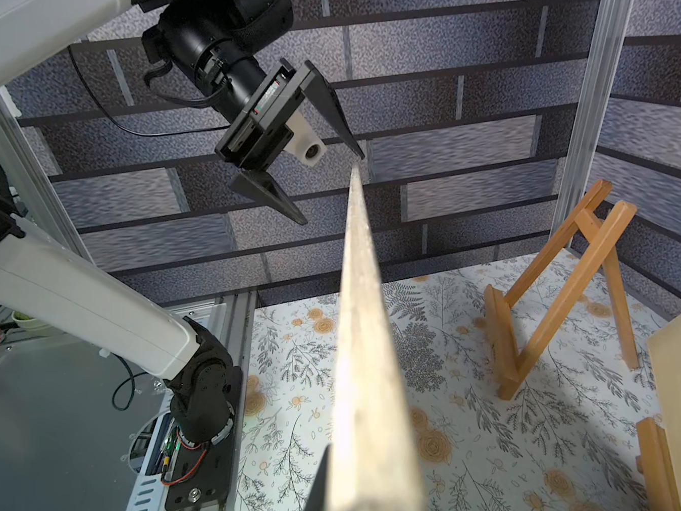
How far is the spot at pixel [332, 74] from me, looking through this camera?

Roughly 0.583 m

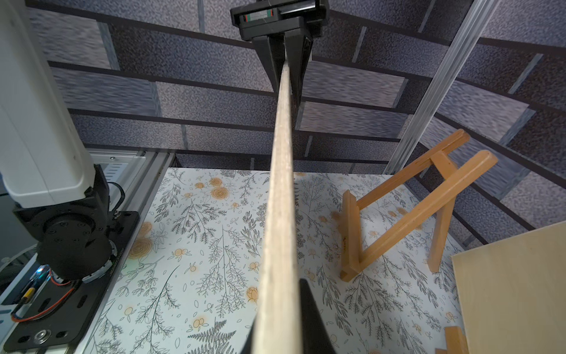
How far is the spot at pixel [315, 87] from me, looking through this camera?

Roughly 0.516 m

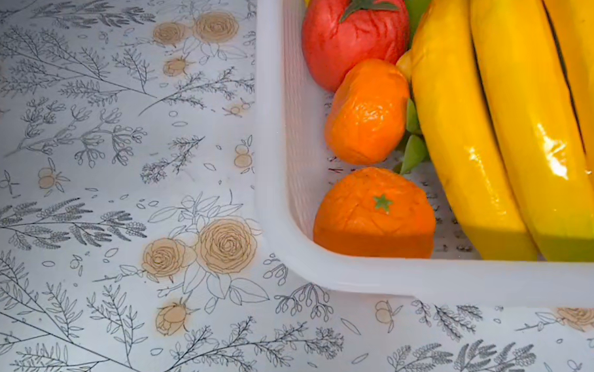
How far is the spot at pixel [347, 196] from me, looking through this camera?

Roughly 0.241 m

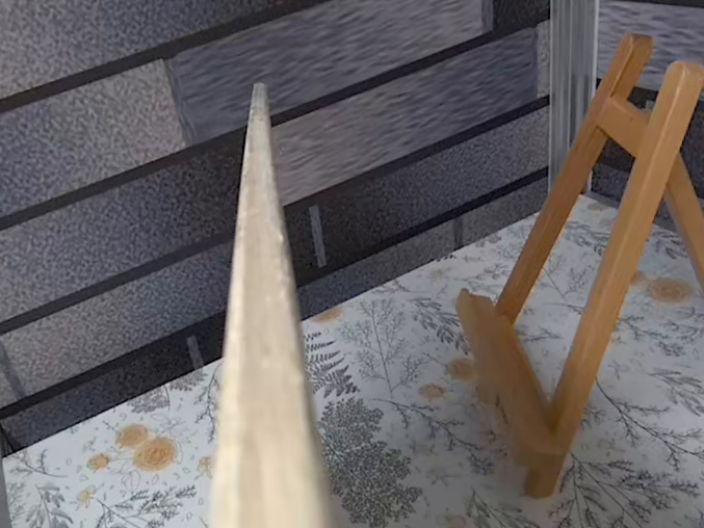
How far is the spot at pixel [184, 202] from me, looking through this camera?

Roughly 0.694 m

